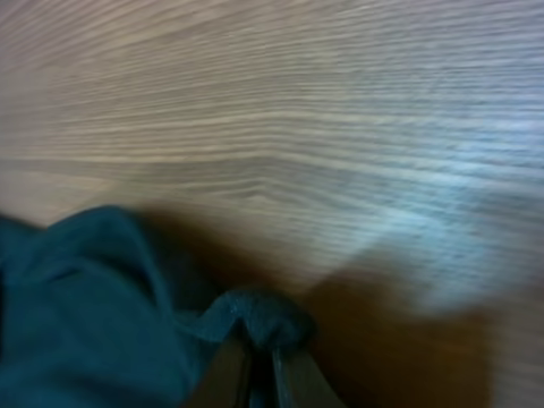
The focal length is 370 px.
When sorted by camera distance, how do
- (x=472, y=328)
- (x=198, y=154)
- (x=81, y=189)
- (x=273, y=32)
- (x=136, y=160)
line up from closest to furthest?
(x=472, y=328) < (x=273, y=32) < (x=198, y=154) < (x=136, y=160) < (x=81, y=189)

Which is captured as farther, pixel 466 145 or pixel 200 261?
pixel 200 261

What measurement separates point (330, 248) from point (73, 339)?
201 mm

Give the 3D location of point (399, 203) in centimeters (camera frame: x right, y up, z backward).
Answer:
(5.2, 0.0, -15.3)

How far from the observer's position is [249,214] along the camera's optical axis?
0.626ft

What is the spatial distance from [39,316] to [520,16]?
1.131 ft

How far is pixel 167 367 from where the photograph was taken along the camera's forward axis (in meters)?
0.20

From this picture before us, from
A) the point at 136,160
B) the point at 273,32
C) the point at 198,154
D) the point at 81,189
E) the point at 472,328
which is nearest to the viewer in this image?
the point at 472,328

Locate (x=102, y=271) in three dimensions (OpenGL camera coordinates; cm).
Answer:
(-10.6, -4.2, -22.6)

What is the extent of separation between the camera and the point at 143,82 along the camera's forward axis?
239 mm

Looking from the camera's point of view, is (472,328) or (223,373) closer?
(223,373)

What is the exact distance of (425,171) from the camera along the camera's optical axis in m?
0.15

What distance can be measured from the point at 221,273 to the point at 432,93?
13.3 cm

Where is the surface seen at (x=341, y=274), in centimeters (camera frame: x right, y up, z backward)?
(3.1, -3.1, -16.4)

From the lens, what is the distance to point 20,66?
330mm

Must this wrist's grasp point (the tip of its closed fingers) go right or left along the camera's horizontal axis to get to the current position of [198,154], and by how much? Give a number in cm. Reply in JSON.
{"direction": "left", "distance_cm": 3.9}

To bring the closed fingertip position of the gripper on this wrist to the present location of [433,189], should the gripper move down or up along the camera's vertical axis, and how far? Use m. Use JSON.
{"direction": "up", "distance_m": 0.040}

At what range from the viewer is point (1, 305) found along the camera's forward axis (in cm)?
31.4

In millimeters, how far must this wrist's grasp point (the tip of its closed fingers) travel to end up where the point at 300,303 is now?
81

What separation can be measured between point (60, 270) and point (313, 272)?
18.8cm

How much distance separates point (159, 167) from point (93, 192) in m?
0.07

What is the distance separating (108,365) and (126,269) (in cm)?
6.7

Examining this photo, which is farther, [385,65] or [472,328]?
[385,65]

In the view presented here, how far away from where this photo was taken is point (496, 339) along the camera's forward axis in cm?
13.3

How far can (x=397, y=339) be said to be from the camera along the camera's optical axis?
15.1cm

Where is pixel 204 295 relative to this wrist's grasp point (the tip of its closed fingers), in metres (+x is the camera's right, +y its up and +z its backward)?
(-0.030, -0.010, -0.083)

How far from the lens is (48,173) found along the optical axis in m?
0.29
